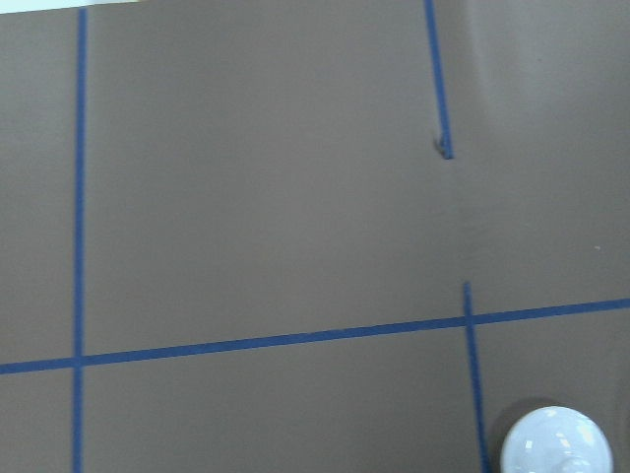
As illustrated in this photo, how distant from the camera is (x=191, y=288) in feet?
1.57

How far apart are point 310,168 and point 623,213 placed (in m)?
0.35

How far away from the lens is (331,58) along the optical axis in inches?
20.51

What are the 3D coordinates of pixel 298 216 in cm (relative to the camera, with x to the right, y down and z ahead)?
(-1.7, -2.4, 49.3)

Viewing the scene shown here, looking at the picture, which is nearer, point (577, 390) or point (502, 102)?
point (577, 390)

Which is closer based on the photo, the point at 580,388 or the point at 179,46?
the point at 580,388

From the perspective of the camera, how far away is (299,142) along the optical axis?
505 millimetres

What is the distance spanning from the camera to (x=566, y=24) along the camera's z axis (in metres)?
0.53

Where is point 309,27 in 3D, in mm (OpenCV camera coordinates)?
(-6, -243, 526)

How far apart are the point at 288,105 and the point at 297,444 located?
0.36 meters

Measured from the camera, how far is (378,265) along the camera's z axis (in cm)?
48.6

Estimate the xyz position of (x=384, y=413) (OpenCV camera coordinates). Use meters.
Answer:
(0.070, 0.177, 0.463)

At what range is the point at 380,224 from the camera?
1.616 ft

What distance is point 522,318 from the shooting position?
0.48m

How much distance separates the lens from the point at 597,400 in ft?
1.54

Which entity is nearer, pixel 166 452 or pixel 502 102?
pixel 166 452

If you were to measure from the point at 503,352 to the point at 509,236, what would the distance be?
0.12 metres

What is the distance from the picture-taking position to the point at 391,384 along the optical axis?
46.7 cm

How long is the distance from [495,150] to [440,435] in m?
0.31

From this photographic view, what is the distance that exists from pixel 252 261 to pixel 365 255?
121 millimetres

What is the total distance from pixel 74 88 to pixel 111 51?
0.06 m
